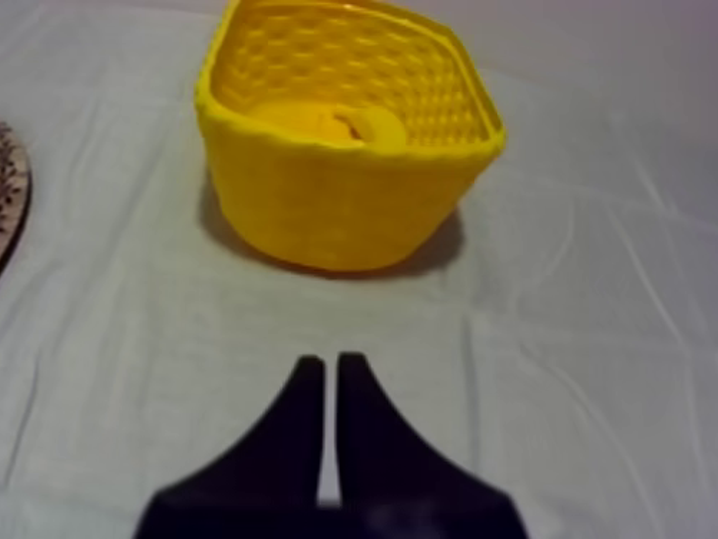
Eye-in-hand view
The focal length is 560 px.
Query: What distance separates the surface at (39, 488) from the camera (mm)?
Result: 219
Query: how about the surface at (387, 187), is it farther than 500 millimeters from the camera
Result: No.
Query: Give me the depth of the surface at (274, 63). In mm, please.
Result: 434
Query: Which is farther away in this picture, the surface at (658, 370) or the surface at (129, 370)?
Result: surface at (658, 370)
Query: Depth check: which is nearer the camera, the surface at (522, 460) or the surface at (697, 413)?
Result: surface at (522, 460)
Query: In the actual world, the surface at (658, 370) is how far from the surface at (39, 488) (mm)?
Result: 392
Query: how far is it the surface at (522, 460) to the surface at (274, 63)
In mm, please.
Result: 351
